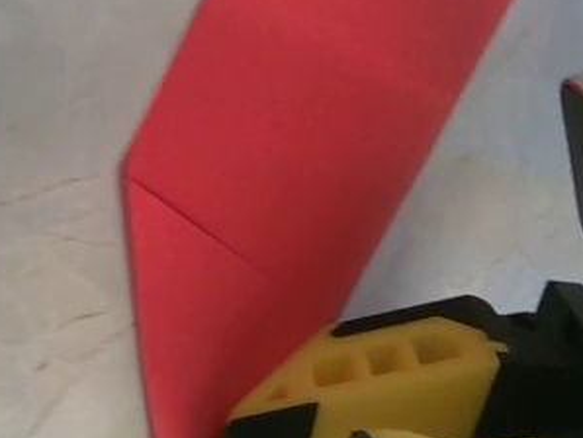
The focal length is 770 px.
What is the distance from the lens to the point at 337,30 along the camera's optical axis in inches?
7.00

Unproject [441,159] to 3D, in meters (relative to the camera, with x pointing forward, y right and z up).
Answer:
(0.246, 0.045, 0.019)

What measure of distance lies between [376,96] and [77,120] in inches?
3.89

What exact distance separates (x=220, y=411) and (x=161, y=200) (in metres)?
0.057

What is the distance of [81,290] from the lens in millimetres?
132

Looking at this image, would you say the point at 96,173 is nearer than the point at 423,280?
Yes

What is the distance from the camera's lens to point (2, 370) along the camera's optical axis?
0.398ft

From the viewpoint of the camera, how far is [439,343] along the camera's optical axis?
18.9 centimetres

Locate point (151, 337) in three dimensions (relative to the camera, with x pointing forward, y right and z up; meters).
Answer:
(0.150, -0.028, -0.023)

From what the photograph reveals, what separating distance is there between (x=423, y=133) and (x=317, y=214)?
0.054 m

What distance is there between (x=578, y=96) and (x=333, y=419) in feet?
0.274

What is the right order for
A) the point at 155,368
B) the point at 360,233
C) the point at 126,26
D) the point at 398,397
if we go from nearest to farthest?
1. the point at 126,26
2. the point at 155,368
3. the point at 398,397
4. the point at 360,233

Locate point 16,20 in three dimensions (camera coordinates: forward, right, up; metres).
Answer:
(0.106, -0.040, 0.029)

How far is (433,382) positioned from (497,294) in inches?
6.23

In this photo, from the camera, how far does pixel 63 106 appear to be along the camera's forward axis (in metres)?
0.117

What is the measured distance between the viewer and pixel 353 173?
20.0cm

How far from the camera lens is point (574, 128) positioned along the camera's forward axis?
0.544ft

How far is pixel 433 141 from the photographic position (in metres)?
0.236

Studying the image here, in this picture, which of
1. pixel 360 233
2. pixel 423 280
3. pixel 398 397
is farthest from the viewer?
pixel 423 280

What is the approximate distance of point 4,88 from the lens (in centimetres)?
10.7

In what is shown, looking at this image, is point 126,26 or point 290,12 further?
point 290,12

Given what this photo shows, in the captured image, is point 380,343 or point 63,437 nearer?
point 63,437
